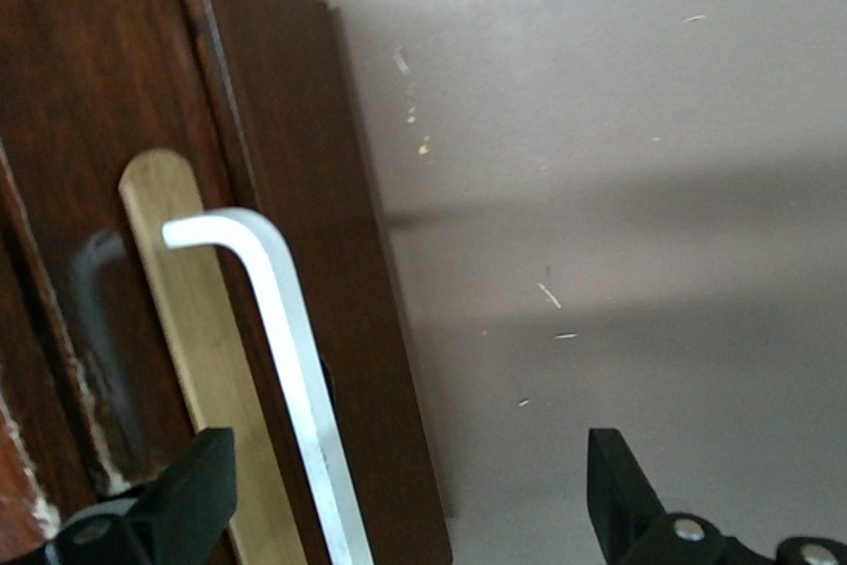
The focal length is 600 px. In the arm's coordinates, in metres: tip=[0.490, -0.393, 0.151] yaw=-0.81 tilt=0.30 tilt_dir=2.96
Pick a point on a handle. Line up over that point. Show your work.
Handle: at (284, 349)
Spot straight below the gripper: (506, 254)
Offset right in the image ~ -0.037 m
Offset up in the image ~ 0.024 m, ignoring height (the point only appears below the landing spot because of the viewpoint)
Image right, in the arm's axes = (cos(yaw), sin(yaw)) = (cos(-0.81), sin(-0.81)) = (0.689, -0.724)
Image up, in the arm's axes = (-sin(yaw), cos(yaw)) = (0.724, 0.689)
Move = offset right * image right + offset up * image up = -0.037 * (0.689, -0.724) + 0.024 * (0.724, 0.689) = (-0.008, 0.043) m
Target = tip + move = (0.490, -0.393) + (-0.008, 0.043) = (0.482, -0.350) m
Length of the move = sqrt((-0.008)**2 + 0.043**2) = 0.044 m
Lined up to begin with (within 0.02 m)? 0.044 >= 0.02, so no
